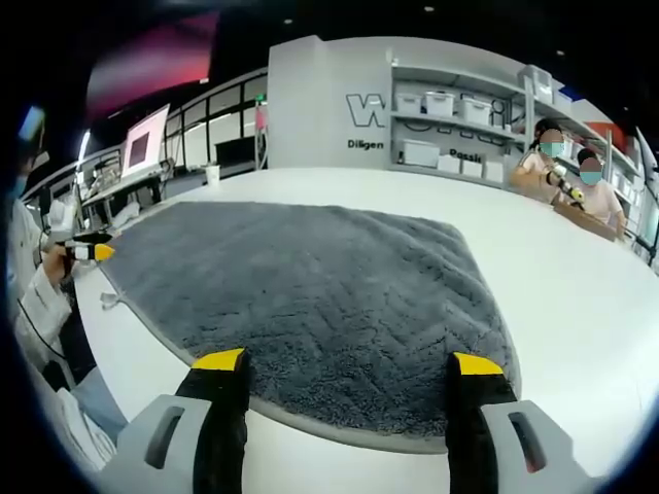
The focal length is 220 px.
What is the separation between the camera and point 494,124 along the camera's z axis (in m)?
1.858

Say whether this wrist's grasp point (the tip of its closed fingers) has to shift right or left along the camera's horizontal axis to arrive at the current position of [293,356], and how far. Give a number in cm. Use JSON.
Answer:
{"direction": "left", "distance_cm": 3.9}

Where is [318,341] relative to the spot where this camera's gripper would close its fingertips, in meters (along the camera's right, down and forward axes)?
(-0.025, -0.002, 0.001)

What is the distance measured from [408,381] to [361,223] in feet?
0.778

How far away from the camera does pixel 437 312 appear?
148 mm

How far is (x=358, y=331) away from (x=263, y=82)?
169.48 inches

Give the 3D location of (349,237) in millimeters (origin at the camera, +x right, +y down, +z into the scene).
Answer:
(11, -23, 271)

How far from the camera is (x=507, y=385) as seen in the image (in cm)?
6.2

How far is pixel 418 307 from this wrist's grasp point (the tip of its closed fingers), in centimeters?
5.7

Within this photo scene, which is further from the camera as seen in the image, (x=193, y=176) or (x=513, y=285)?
(x=193, y=176)

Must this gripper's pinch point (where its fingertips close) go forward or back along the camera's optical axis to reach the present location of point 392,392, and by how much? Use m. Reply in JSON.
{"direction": "back", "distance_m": 0.032}

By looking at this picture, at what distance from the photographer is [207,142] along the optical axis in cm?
358.6

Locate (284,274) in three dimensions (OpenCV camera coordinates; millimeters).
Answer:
(-52, 17, 196)

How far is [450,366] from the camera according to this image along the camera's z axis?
0.328 ft

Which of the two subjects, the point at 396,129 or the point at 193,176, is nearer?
the point at 193,176

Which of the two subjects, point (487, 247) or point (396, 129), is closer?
point (487, 247)

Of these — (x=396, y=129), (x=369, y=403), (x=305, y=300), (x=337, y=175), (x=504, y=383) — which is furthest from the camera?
(x=396, y=129)

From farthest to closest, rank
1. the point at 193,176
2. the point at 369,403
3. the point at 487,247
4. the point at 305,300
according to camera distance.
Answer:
the point at 193,176
the point at 487,247
the point at 305,300
the point at 369,403

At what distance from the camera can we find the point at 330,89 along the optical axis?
2240mm

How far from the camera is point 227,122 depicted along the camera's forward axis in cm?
328.7

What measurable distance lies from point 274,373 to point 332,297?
0.250 feet

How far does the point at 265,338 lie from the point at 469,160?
2.924m

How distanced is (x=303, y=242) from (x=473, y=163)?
96.75 inches

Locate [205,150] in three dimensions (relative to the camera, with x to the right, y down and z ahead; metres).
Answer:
(-2.977, -2.312, 3.688)

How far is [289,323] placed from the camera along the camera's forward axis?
14.1 centimetres

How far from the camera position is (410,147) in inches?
79.87

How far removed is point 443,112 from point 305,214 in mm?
2052
